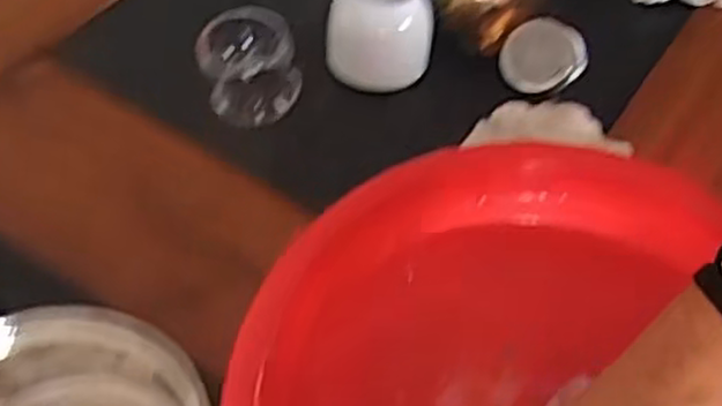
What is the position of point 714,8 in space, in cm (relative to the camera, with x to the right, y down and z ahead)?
(29.7, -16.5, 67.2)

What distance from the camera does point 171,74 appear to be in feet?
2.27

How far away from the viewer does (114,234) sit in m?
0.58

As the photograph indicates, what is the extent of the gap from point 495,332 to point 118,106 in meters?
0.33

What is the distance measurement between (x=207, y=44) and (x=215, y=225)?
12.4cm

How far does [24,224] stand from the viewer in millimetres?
583

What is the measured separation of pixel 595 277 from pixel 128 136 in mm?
336

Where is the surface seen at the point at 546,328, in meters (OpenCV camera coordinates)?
(0.111, 0.075, 0.494)

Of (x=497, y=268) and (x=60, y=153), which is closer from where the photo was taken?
(x=497, y=268)

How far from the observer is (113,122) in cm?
62.4

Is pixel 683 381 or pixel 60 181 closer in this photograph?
pixel 683 381

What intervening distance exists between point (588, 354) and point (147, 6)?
0.45m

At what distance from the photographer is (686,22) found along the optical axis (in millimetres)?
670

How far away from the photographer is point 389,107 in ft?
2.12

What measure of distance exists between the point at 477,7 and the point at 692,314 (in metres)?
0.40

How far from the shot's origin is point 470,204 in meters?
0.49

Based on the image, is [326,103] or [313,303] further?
[326,103]

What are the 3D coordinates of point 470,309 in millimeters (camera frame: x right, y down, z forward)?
(65, 63, 495)

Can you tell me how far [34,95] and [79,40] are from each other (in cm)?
6.8

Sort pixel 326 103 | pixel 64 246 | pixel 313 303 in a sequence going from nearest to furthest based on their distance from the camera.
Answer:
pixel 313 303 → pixel 64 246 → pixel 326 103

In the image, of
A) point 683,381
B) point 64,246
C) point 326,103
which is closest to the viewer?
point 683,381

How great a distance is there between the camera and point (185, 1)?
0.71m

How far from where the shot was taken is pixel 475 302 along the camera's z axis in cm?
49.7
